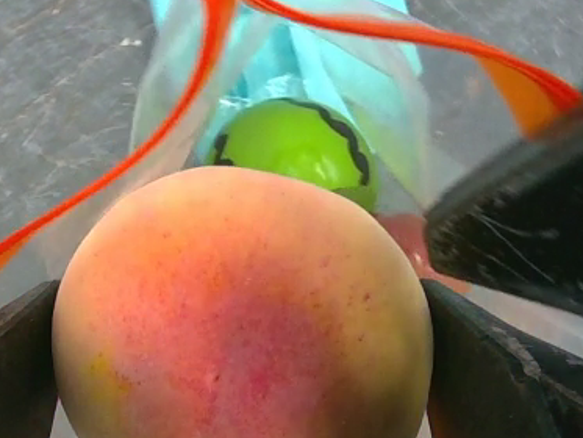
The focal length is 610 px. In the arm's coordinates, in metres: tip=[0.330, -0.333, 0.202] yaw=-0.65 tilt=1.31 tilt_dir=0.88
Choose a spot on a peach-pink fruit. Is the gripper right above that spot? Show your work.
Peach-pink fruit: pixel (243, 351)
Where the gripper would land: (240, 295)
Gap right in the image ≈ -0.005 m
Gap up in the image ≈ -0.023 m
Image right, in the arm's axes = (cos(yaw), sin(yaw)) = (cos(-0.65), sin(-0.65)) = (0.796, -0.605)
Image up, in the arm's axes = (-sin(yaw), cos(yaw)) = (0.605, 0.796)
Move = gap right × image right + gap up × image up = -0.005 × (0.796, -0.605) + (-0.023) × (0.605, 0.796) = (-0.018, -0.015) m
New position = tip + move = (0.330, -0.333) + (-0.018, -0.015) = (0.312, -0.348) m
Distance to move = √((-0.018)² + (-0.015)²) = 0.023 m
Lined up (within 0.02 m)? 0.023 ≥ 0.02, so no
